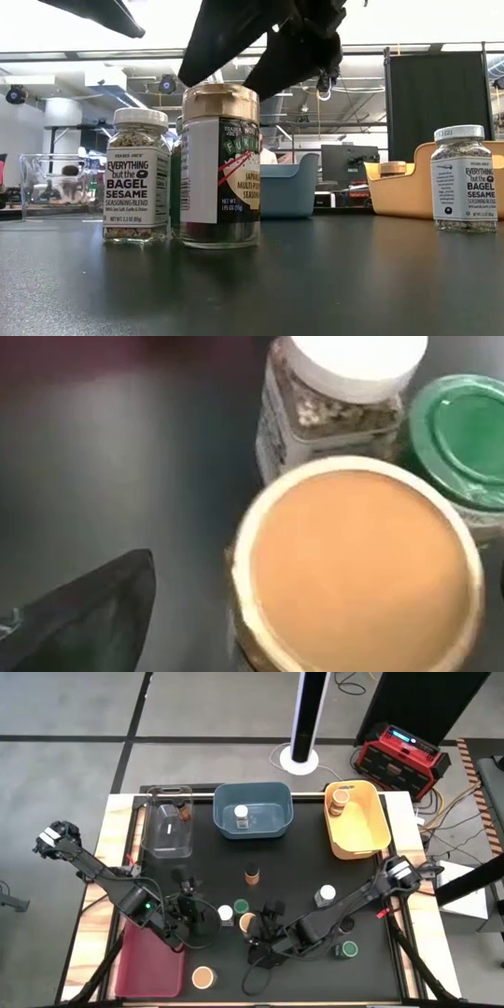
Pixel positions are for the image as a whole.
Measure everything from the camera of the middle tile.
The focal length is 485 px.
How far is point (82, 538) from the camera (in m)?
0.22
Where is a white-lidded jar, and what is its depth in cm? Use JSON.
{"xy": [343, 369], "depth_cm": 14.1}
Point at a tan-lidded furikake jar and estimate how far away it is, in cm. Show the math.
Location: (356, 584)
Edges: (231, 583), (483, 583)
Apparent size = 483 - 231 = 252 px
Physical size ~ 5.8 cm
Depth = focal length * physical size / apparent size = 485 * 5.8 / 252 = 11.2 cm
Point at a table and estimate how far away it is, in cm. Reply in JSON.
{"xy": [91, 495], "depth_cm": 22.7}
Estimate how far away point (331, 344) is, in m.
0.14
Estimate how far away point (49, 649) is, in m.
0.07
